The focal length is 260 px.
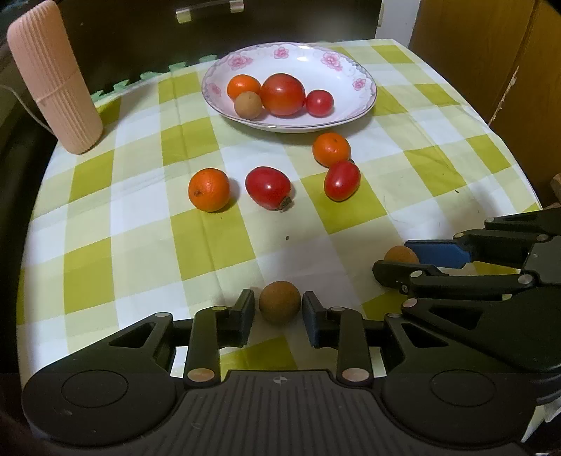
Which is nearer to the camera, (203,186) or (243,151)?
(203,186)

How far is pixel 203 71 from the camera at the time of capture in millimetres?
297

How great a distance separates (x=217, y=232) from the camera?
0.19 m

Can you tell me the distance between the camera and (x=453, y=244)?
139 mm

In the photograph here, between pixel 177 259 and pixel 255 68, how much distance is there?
0.25 meters

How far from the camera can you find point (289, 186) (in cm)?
19.2

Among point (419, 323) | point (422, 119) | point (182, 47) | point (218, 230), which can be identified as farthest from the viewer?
point (182, 47)

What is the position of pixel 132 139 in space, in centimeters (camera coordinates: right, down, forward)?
(-16.1, -10.6, 23.9)

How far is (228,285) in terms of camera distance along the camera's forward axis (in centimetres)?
17.5

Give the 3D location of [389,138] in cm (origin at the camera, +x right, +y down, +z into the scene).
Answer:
(11.4, -10.3, 24.3)

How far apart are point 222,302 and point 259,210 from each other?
0.08 m

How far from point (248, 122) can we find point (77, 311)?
0.21 m

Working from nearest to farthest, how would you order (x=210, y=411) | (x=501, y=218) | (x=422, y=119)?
(x=210, y=411)
(x=501, y=218)
(x=422, y=119)

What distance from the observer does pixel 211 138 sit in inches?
9.39

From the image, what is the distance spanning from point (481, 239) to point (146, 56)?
1.454 ft

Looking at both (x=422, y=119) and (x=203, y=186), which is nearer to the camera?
(x=203, y=186)

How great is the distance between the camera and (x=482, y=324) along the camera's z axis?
0.07 m

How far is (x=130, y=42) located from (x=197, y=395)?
0.42 m

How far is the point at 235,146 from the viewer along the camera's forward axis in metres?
0.23

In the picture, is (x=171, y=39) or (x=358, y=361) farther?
(x=171, y=39)

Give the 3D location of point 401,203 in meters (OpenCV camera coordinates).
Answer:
(0.106, -0.029, 0.209)

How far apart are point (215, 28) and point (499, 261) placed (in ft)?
1.38

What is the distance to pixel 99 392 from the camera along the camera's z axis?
0.04 m
